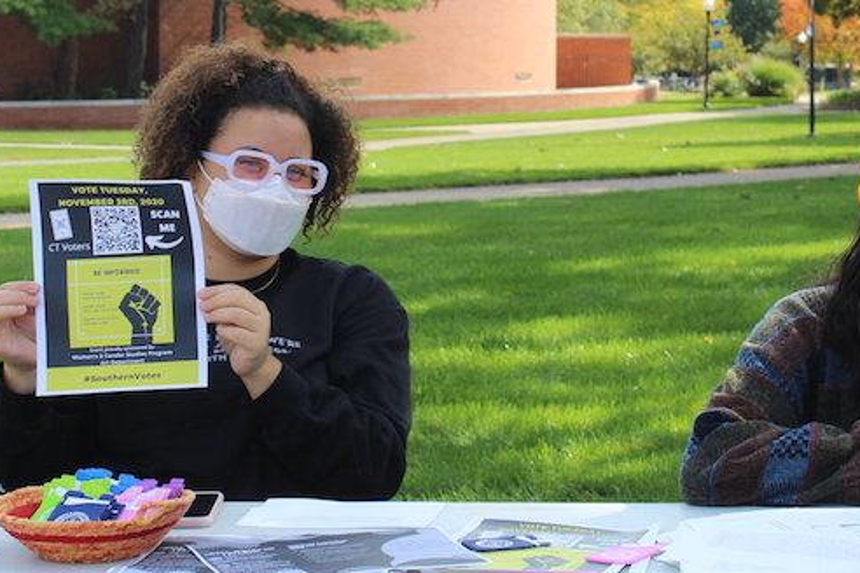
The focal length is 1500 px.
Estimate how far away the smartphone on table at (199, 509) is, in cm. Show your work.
Edges: (173, 526), (222, 492)
True span ≈ 10.0 cm
Span in pixels = √((222 − 173)² + (526 − 492)²) = 60 px
Distance = focal length × true span ÷ span in pixels = 1500 × 10.0 ÷ 60 = 250.0 cm
